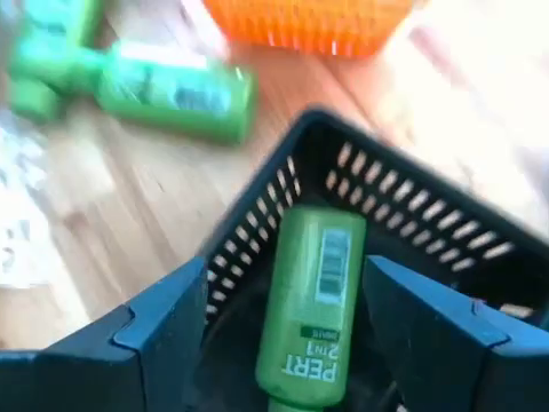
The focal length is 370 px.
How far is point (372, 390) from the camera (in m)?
0.17
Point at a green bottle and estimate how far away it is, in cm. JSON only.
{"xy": [309, 309], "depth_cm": 14.6}
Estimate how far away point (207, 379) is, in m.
0.17
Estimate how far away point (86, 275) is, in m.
0.19
